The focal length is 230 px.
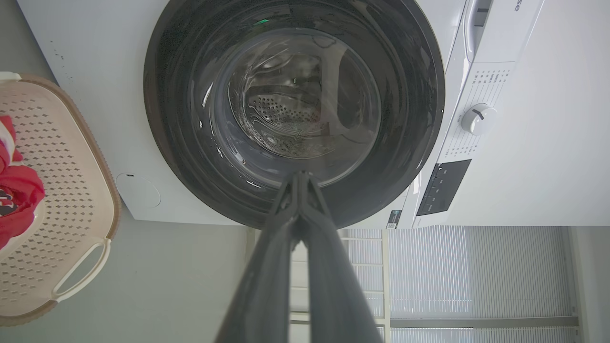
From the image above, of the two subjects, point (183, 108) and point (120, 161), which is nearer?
point (183, 108)

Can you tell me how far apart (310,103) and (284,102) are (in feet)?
0.17

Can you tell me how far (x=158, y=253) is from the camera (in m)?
0.78

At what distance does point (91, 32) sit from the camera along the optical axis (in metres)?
0.37

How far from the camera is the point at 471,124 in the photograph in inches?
16.62

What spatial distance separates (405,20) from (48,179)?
646mm

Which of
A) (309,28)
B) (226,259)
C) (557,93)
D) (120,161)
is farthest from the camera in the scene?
(226,259)

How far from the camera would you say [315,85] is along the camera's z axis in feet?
1.48

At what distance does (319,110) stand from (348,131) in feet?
0.24

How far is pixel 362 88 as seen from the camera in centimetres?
41.5

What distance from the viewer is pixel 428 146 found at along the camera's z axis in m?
0.39

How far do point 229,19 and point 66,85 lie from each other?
364 millimetres

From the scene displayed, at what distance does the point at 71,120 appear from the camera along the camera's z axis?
35.3 cm

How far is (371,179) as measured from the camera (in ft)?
1.49

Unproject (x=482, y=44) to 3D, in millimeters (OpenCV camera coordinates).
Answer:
(291, -196, 362)

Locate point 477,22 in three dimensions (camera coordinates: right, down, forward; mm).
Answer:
(269, -220, 345)

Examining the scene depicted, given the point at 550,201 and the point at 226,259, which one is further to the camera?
the point at 226,259

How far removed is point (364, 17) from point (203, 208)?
1.750 feet

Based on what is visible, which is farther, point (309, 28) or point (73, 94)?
point (73, 94)

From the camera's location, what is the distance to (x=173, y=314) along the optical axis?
85.4 centimetres

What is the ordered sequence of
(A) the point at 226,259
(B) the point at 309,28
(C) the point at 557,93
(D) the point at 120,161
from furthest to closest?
(A) the point at 226,259, (D) the point at 120,161, (C) the point at 557,93, (B) the point at 309,28

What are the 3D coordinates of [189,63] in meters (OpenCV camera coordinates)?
(-0.176, -0.159, 0.360)

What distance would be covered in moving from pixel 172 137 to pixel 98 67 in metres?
0.18
